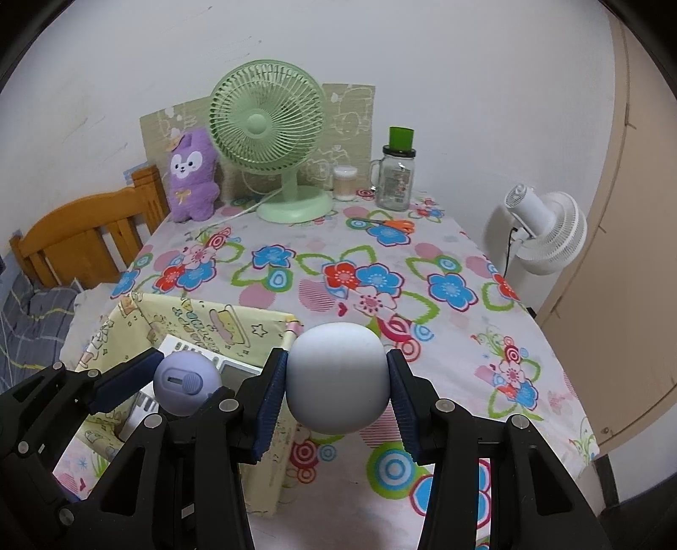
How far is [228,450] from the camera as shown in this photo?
5.8 cm

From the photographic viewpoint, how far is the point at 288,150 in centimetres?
38.0

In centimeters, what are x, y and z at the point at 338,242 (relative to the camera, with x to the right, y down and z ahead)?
(0.4, -8.3, 45.2)

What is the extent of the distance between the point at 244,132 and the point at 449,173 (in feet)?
1.847

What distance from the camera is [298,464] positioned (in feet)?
0.637

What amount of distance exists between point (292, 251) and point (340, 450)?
321mm

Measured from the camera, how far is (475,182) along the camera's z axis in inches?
26.09

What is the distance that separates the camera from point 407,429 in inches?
3.02

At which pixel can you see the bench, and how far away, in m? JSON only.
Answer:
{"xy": [444, 271], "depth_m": 0.397}

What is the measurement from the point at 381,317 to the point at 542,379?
23.7 cm

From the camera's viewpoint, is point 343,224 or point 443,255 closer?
point 443,255

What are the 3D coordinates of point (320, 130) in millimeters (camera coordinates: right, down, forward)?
(-26, -260, 367)

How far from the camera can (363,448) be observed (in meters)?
0.207

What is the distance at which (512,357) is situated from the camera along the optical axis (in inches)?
10.72

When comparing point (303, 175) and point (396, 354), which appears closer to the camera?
point (396, 354)

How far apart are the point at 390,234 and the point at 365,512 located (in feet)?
1.439

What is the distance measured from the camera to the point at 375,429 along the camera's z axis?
0.724 ft
